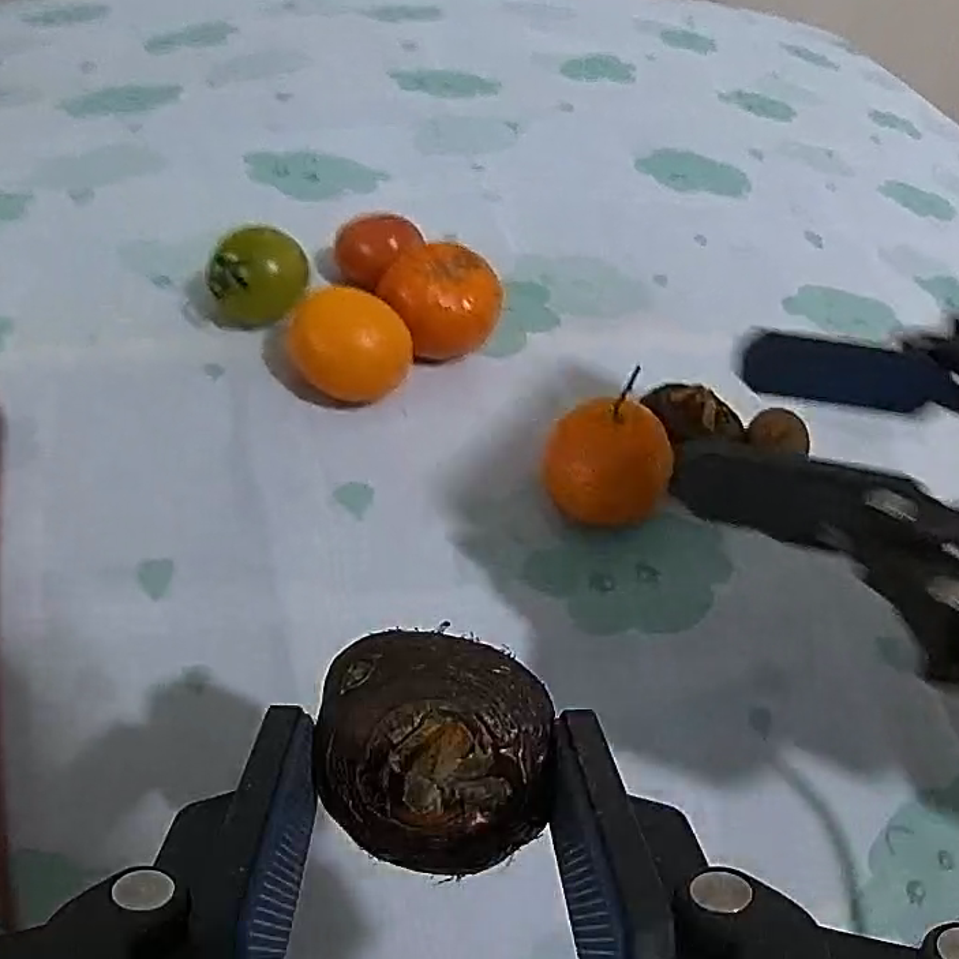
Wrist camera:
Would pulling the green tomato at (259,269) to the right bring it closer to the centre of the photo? Yes
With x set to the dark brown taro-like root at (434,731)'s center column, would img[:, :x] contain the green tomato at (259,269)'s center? Yes
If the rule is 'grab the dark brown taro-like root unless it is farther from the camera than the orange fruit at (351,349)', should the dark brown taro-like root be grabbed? Yes
